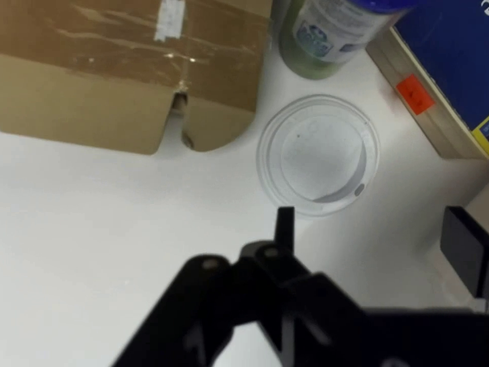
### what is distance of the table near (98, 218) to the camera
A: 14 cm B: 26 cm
B

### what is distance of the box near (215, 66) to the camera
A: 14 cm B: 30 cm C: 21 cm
C

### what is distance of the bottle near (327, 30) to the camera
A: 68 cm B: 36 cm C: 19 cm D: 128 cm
C

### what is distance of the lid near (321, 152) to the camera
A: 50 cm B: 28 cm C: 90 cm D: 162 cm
B

